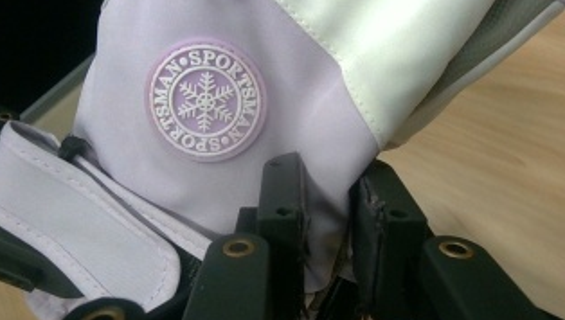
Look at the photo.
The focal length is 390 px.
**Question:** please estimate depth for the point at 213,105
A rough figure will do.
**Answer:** Roughly 4 inches

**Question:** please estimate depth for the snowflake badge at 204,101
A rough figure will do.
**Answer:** Roughly 4 inches

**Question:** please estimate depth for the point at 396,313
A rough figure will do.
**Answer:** Roughly 3 inches

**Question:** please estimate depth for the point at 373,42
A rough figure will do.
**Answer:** Roughly 4 inches

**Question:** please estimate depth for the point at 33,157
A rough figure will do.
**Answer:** Roughly 5 inches

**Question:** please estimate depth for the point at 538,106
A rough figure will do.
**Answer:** Roughly 11 inches

